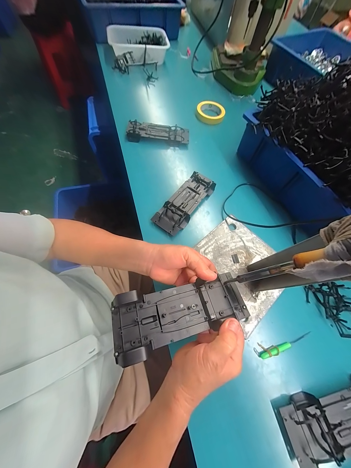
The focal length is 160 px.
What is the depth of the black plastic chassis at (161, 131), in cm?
50.4
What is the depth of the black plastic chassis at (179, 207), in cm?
40.8
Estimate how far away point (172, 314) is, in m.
0.216
